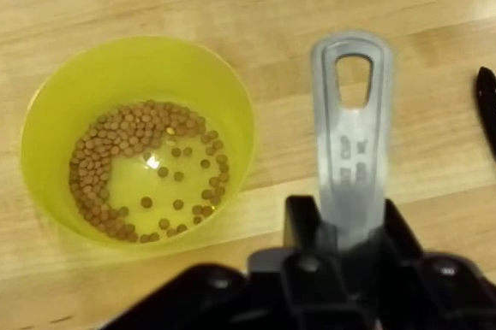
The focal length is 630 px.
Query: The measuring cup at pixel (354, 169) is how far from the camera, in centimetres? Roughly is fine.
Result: 15
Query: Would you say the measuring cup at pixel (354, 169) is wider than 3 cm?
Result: No
